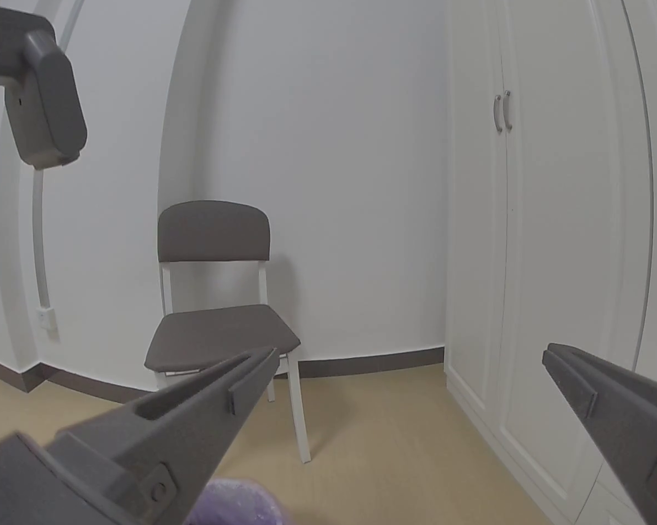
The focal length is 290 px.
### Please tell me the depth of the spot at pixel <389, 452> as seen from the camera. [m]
0.857 m

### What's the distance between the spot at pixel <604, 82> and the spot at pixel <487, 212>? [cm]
48.6 cm

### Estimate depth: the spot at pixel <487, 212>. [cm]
72.7 cm

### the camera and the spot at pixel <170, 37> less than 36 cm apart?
no

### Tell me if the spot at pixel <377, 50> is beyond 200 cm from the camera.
no

